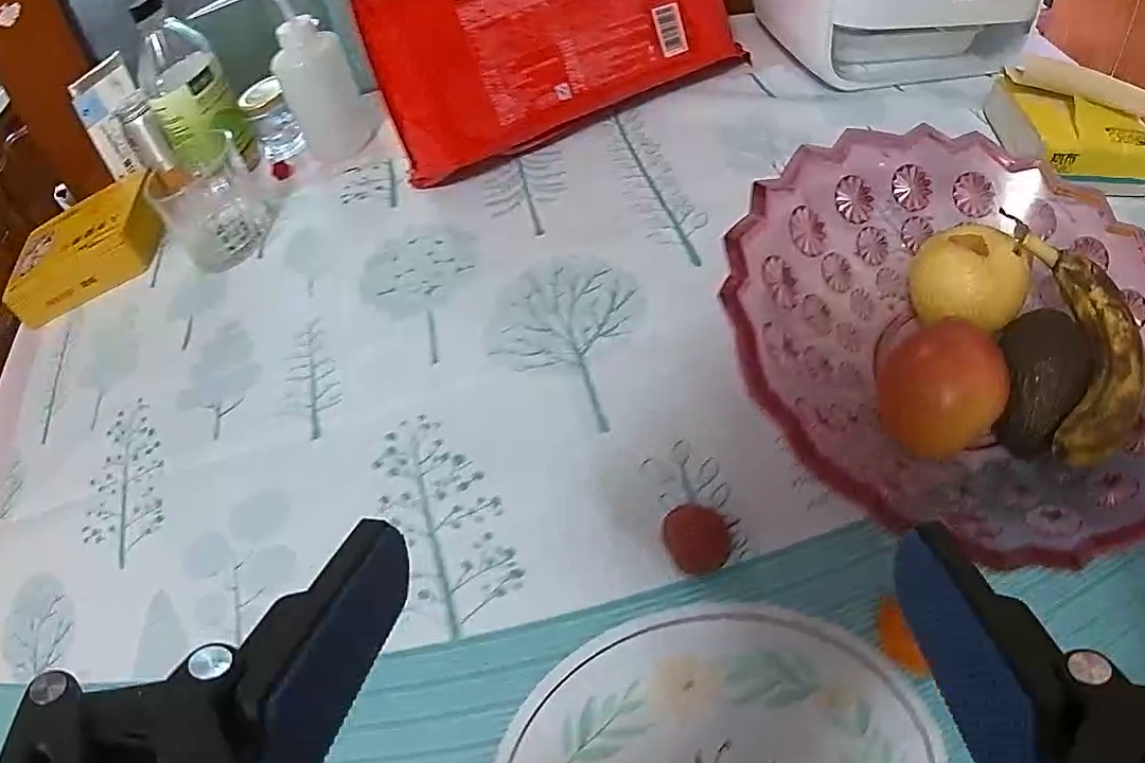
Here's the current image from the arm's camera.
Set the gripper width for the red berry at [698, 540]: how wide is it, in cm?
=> 3.3 centimetres
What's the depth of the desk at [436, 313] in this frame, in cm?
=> 39.4 centimetres
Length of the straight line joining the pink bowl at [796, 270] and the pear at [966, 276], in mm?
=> 93 millimetres
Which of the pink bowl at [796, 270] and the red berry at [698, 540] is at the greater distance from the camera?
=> the pink bowl
